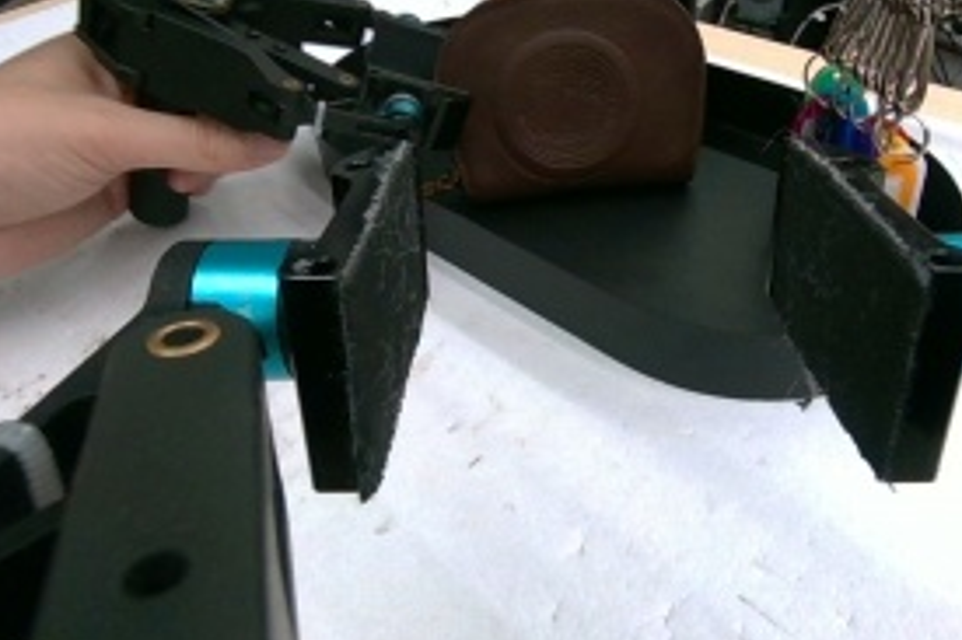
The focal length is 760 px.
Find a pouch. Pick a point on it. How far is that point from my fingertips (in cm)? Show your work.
Where the fingertips would meet: pixel (598, 298), depth ~ 11.2 cm
Pouch: pixel (578, 110), depth ~ 29.4 cm
Ahead = object depth - fingertip depth = 29.4 - 11.2 = 18.2 cm
Right of the fingertips ~ 0.7 cm
Down from the fingertips ~ -6.0 cm
Distance = sqrt(ahead**2 + right**2 + down**2) = sqrt(18.2**2 + 0.7**2 + (-6.0)**2) = 19.2 cm
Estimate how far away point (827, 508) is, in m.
0.21
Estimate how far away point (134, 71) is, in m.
0.25
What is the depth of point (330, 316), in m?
0.08
